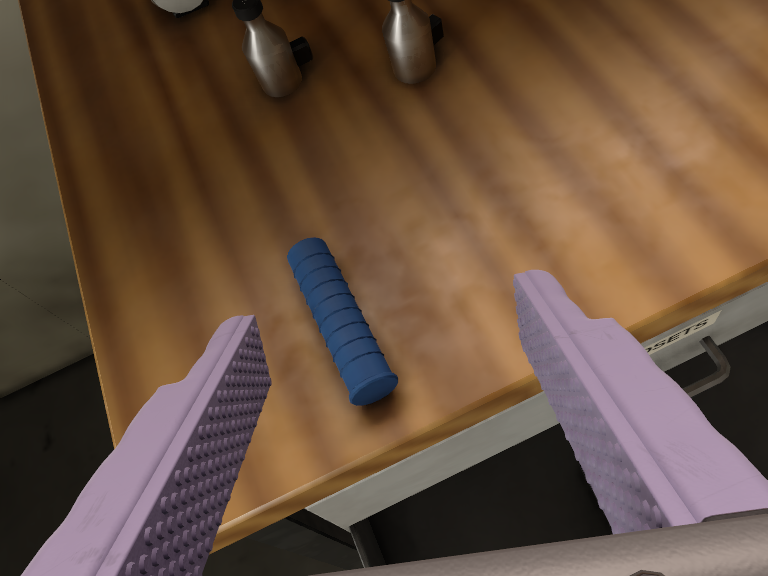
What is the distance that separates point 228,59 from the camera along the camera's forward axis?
0.61 m

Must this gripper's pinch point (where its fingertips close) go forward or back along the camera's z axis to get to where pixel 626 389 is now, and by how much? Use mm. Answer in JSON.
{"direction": "back", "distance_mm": 84}

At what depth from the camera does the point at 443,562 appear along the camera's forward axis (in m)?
0.07

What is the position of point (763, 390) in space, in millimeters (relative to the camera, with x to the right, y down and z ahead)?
(396, 107, 699)

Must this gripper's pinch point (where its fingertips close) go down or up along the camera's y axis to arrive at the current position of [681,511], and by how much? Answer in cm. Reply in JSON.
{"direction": "down", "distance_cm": 1.8}

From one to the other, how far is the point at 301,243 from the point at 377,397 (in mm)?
119

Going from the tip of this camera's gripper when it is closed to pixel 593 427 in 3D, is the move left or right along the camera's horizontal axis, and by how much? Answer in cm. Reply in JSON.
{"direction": "right", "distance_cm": 3.7}

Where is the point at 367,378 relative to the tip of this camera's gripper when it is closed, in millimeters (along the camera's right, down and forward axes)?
(-12, 42, 202)

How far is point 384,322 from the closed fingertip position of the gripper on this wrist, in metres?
0.25

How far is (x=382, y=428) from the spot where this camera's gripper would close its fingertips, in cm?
23.3

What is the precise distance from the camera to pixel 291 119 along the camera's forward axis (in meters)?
0.56

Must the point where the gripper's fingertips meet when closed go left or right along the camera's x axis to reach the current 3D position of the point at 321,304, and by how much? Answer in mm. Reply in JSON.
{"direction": "left", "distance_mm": 43}

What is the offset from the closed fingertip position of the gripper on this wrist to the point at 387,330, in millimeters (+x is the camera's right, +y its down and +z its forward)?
(1, 16, 250)

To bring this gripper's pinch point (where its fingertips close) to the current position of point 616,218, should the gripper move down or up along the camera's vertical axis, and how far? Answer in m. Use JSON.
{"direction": "up", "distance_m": 0.061}

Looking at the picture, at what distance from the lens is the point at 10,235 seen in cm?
121.1

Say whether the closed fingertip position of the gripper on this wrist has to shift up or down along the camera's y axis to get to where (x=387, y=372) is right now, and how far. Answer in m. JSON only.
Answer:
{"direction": "down", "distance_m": 0.039}

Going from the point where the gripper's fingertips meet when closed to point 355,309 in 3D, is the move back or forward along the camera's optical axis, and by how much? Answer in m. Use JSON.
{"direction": "forward", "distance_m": 0.235}

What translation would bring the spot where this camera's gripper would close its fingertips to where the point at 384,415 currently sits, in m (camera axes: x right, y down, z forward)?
(-0.001, 0.069, 0.223)

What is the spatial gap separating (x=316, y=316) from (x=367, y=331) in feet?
0.12

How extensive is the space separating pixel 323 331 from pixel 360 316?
26 mm
